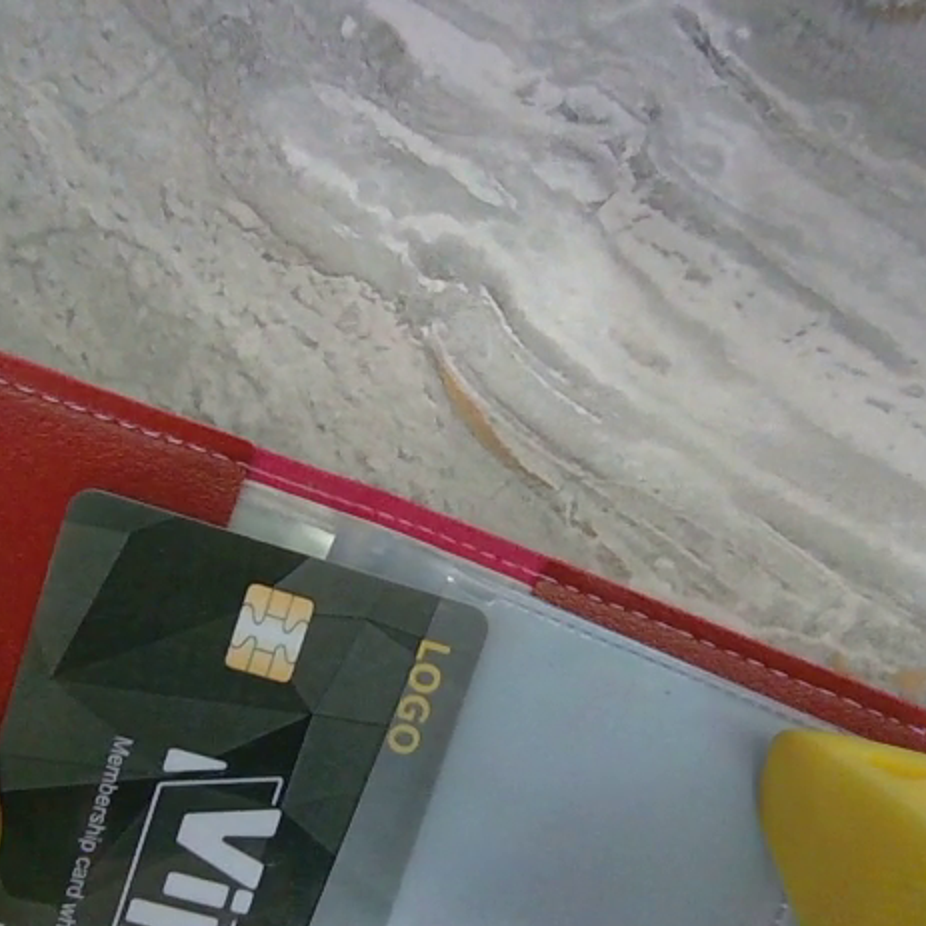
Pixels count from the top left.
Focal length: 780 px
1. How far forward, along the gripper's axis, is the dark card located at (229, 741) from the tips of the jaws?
0.2 inches.
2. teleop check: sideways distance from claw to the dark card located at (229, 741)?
Left 0.7 inches.
